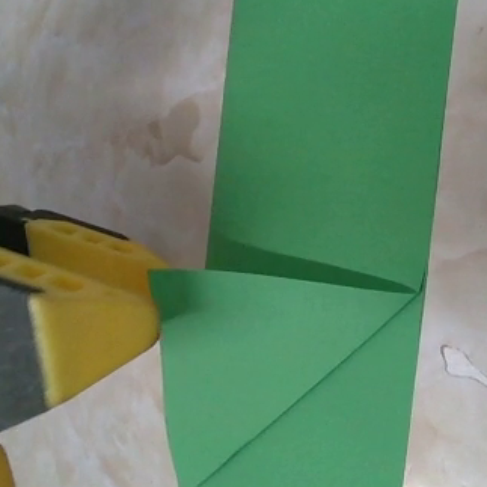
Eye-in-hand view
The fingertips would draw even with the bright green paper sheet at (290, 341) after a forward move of 3.7 inches.
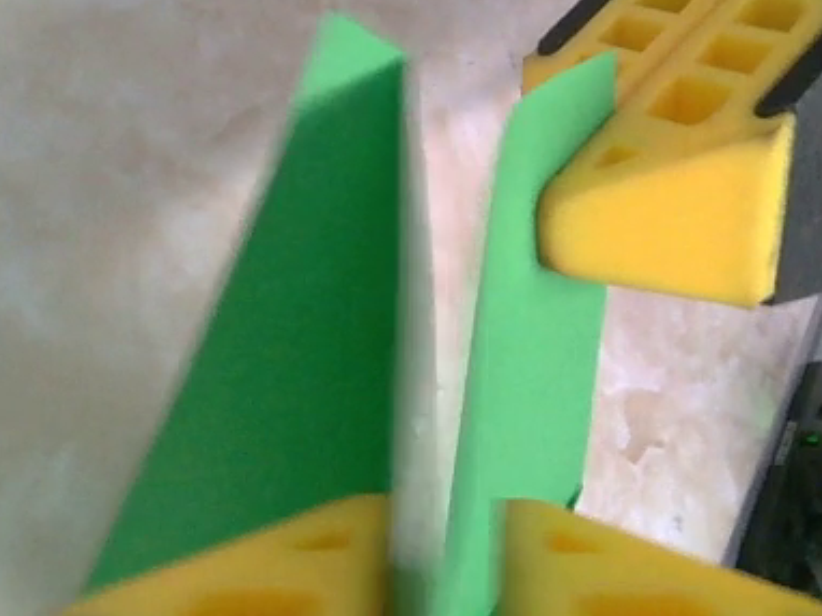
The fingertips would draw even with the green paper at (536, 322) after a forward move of 1.9 inches.
